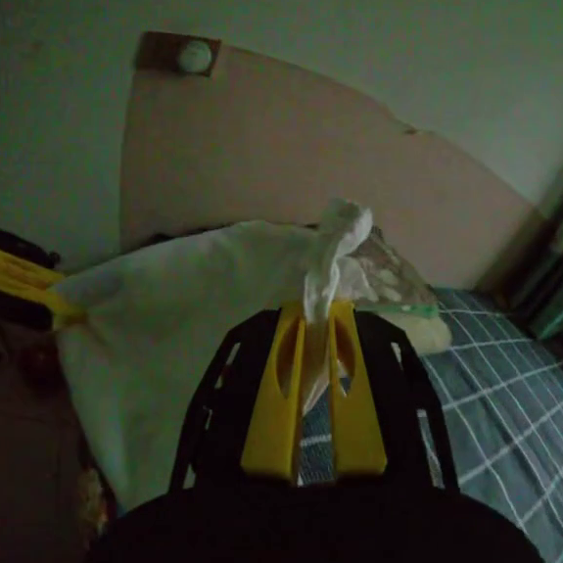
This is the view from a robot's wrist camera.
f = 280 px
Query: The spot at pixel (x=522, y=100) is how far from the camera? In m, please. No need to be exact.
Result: 0.75m
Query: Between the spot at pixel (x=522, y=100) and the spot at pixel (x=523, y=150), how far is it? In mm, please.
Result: 251mm
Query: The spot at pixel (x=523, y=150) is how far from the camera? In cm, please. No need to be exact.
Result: 89cm
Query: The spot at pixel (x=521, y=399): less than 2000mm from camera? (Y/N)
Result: Y
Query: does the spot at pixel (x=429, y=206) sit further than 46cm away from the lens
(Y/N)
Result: Y
